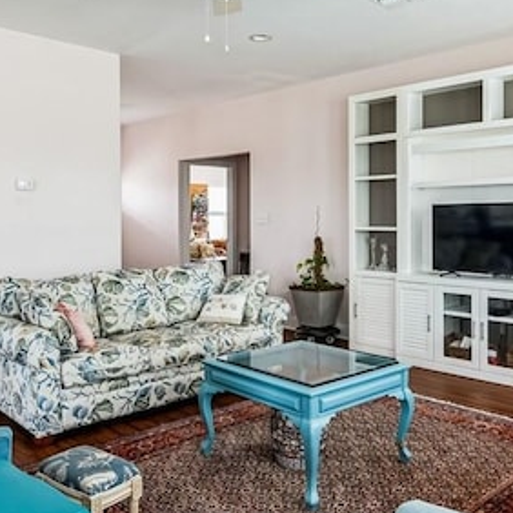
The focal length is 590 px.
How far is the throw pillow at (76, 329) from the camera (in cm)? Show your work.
Edges: (63, 301), (91, 351)
Actual span ~ 36.6 cm
Apparent span = sqrt((91 - 63)**2 + (351 - 301)**2) = 57 px
Depth = focal length * actual span / apparent span = 590 * 36.6 / 57 = 378.8 cm
